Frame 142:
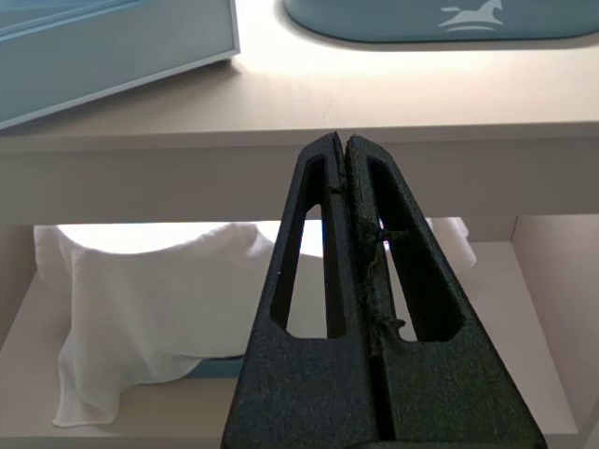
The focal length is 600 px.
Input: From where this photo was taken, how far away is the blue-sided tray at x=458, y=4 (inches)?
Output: 20.4
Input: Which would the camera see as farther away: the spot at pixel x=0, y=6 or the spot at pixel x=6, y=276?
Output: spot at pixel x=6, y=276
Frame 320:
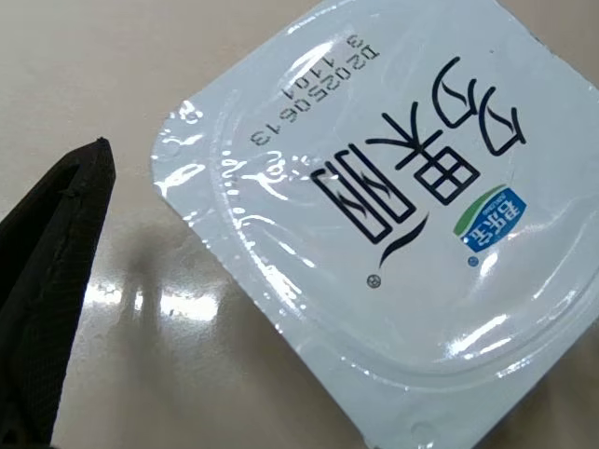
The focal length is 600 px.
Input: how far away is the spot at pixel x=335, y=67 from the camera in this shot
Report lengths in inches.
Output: 3.8
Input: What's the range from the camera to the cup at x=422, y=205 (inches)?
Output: 3.5
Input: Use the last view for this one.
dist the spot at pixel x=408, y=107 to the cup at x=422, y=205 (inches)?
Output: 0.6
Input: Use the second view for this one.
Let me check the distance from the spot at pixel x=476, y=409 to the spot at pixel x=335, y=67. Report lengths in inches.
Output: 2.1
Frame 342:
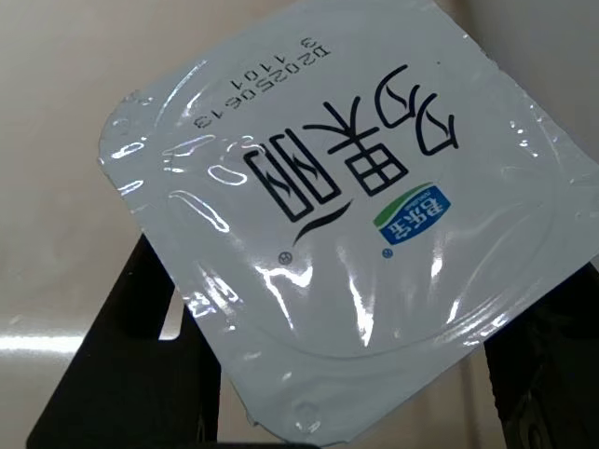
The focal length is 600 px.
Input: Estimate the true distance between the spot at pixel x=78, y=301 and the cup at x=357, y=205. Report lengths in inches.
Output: 8.6
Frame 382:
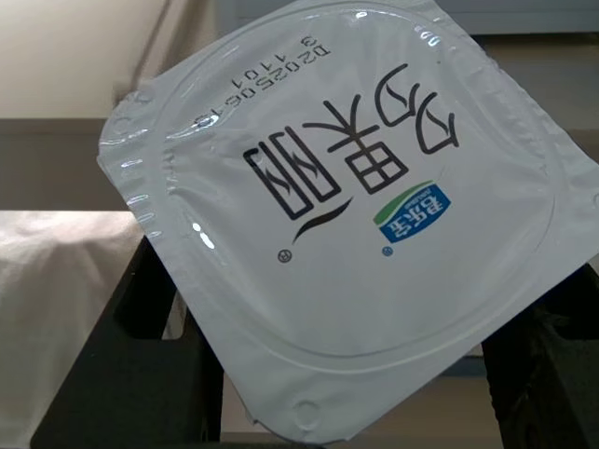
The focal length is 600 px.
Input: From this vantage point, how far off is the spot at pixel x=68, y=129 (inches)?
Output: 18.2
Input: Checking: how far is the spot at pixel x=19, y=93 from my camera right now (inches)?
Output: 18.8
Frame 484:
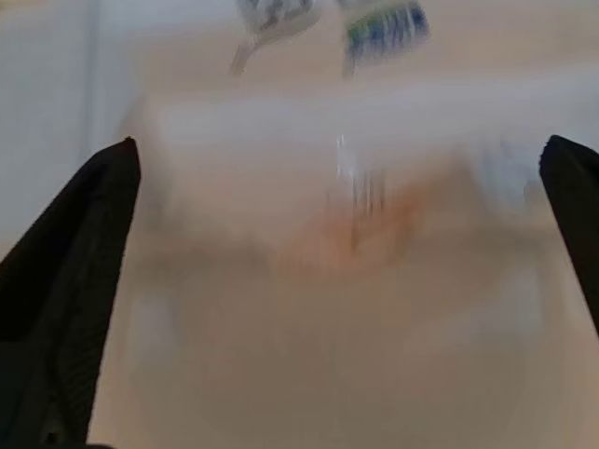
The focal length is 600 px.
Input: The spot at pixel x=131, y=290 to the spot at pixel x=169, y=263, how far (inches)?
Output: 0.4
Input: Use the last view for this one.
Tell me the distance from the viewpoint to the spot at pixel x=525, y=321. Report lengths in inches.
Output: 5.3
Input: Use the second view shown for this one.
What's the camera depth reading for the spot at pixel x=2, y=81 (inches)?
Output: 6.5
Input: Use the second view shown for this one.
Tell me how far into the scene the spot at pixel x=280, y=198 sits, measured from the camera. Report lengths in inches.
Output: 3.5
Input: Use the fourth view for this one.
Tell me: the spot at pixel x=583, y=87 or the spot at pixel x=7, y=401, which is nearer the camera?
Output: spot at pixel x=583, y=87
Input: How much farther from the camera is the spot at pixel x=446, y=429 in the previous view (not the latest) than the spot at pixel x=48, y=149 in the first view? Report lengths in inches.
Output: 13.7
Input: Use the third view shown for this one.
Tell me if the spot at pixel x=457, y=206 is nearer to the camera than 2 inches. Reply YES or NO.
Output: NO
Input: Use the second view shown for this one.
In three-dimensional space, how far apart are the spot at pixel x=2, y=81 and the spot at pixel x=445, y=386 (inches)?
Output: 5.7
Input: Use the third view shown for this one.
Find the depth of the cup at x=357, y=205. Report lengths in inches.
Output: 3.5
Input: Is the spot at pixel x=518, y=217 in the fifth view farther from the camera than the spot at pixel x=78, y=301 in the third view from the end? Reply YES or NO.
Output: NO
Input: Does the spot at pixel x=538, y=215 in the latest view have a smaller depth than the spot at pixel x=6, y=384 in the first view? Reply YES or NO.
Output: YES
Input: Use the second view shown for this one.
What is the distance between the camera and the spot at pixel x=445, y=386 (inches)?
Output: 3.2
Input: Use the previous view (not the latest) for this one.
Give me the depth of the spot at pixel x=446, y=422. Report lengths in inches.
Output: 32.2
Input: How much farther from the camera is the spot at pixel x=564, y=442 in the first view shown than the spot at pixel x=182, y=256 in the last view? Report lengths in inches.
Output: 26.6
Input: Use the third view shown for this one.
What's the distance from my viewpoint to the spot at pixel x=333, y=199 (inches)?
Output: 3.5
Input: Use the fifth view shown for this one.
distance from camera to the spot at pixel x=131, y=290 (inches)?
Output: 5.4
